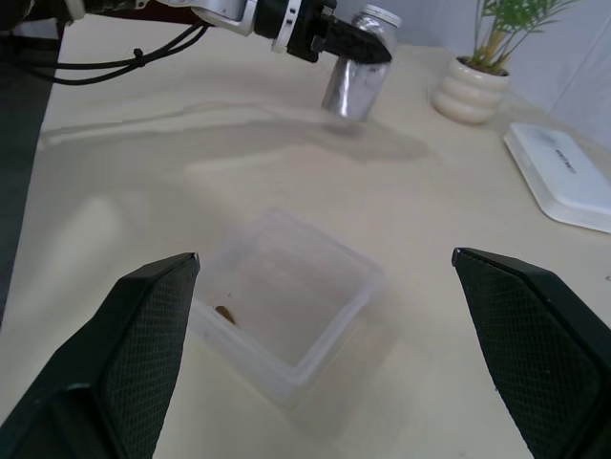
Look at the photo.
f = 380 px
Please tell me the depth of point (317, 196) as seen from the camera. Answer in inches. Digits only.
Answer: 13.4
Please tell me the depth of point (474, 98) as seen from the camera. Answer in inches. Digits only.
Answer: 20.5
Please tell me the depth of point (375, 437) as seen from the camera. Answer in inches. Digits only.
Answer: 7.5
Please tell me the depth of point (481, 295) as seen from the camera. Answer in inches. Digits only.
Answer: 3.5
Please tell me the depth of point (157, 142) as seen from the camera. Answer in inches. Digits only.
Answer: 14.1
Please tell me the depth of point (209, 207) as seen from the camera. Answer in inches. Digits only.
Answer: 11.9
